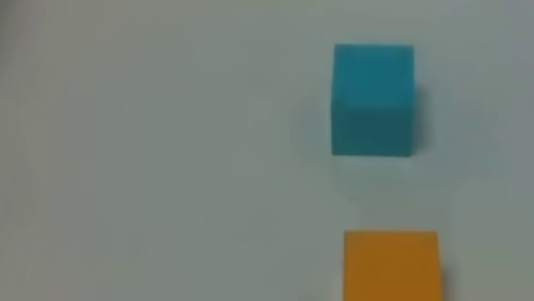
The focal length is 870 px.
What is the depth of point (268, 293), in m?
0.39
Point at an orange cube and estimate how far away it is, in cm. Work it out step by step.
Pixel: (393, 278)
Edges: (344, 293), (442, 293)
Span in the image = 442 - 344 = 98 px
True span: about 3.9 cm
Depth = focal length * true span / span in the image = 870 * 3.9 / 98 = 34.6 cm
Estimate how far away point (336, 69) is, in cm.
42.0
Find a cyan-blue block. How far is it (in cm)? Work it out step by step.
Pixel: (374, 74)
Edges: (373, 45), (373, 154)
Span in the image = 154 - 45 = 109 px
True span: about 5.4 cm
Depth = focal length * true span / span in the image = 870 * 5.4 / 109 = 43.1 cm
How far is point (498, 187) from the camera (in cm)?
43.1
